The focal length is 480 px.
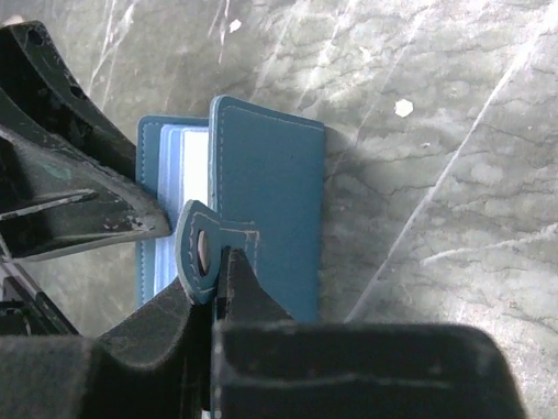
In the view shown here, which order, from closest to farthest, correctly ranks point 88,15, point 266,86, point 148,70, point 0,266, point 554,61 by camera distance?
point 554,61
point 266,86
point 148,70
point 88,15
point 0,266

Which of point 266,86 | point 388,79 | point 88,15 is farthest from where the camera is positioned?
point 88,15

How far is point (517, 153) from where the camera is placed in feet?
0.518

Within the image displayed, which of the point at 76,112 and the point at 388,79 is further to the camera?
the point at 76,112

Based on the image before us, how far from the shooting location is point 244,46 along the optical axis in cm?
24.5

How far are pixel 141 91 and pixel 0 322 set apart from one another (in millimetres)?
289

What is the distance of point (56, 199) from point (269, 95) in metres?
0.111

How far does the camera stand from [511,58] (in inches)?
6.21

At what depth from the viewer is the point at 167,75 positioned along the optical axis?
0.971 feet

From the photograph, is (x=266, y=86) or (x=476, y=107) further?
(x=266, y=86)

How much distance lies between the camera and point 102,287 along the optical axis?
0.370 meters

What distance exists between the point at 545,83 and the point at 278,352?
15.2 cm

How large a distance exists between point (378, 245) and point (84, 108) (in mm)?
148

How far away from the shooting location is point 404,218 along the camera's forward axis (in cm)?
18.6

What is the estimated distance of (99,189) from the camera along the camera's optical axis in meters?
0.198

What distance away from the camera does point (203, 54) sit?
10.61 inches

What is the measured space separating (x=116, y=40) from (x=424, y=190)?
265 millimetres

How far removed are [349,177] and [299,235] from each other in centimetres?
3.2

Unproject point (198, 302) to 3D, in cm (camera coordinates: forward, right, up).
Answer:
(9.7, -1.7, -1.9)

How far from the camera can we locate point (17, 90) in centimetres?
20.5

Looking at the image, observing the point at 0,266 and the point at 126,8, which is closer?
the point at 126,8

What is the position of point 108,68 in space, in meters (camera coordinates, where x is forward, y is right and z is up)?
(0.352, -0.131, 0.108)

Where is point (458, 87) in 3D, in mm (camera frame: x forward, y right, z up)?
(170, 62, 43)
